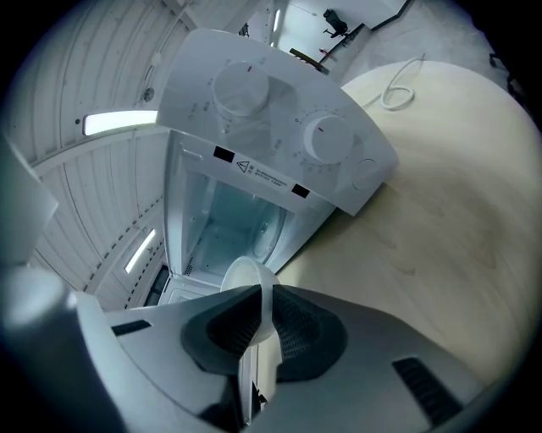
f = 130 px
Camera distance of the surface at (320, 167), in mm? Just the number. 112
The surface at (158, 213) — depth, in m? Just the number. 3.044
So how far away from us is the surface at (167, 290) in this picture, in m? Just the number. 0.244
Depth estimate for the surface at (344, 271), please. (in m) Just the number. 0.156
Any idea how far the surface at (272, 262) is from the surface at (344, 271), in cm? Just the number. 14.3
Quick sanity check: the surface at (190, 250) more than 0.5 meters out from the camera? nope
